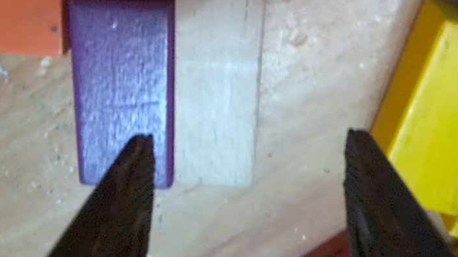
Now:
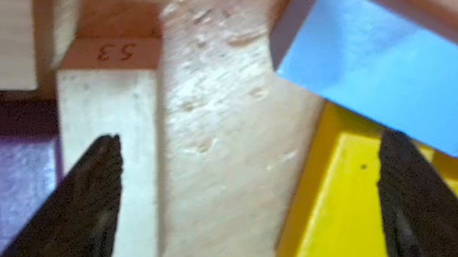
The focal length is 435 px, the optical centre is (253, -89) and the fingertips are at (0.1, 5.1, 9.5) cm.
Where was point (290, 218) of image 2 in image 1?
[381, 116]
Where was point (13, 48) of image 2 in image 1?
out of view
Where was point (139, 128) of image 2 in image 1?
[248, 2]
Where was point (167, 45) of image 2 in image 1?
out of view
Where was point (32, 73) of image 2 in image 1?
out of view
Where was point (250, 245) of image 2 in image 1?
[337, 144]
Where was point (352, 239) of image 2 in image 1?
[449, 133]
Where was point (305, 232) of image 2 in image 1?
[402, 122]
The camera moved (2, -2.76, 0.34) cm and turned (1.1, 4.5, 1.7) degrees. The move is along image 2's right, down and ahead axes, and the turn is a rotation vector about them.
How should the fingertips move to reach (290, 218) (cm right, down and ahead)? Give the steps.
Same point in image 1: (381, 116)
Lens distortion: small
With the camera's turn undone = (381, 116) rotated by (-1.1, -4.5, -1.7) degrees = (352, 119)
Shift in y = 119 − 218 = -99 px
Pixels from centre = 119 − (-89) = 208 px
Depth = (focal length × move down − pixels from centre × move ahead) / shift = (435 × (-2.76) − 208 × 0.34) / (-99) = (-1200.6 − 70.72) / (-99) = -1271.32 / (-99) = 12.8 cm
Right of the camera ≈ 1.1 cm
Down from the camera ≈ 8.5 cm
Offset = (right, down, depth) − fingertips = (1.1, 8.5, 12.8) − (0.1, 5.1, 9.5) = (1.0, 3.4, 3.3) cm
Between the fingers? no
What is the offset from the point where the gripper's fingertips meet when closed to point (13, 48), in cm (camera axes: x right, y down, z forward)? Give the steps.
Same point in image 1: out of view, so can't triangulate
Depth by eye ≈ 10.8 cm
Right of the camera ≈ -6.0 cm
Down from the camera ≈ 3.2 cm
Offset = (right, down, depth) − fingertips = (-6.0, 3.2, 10.8) − (0.1, 5.1, 9.5) = (-6.1, -1.9, 1.3) cm
Between the fingers? no
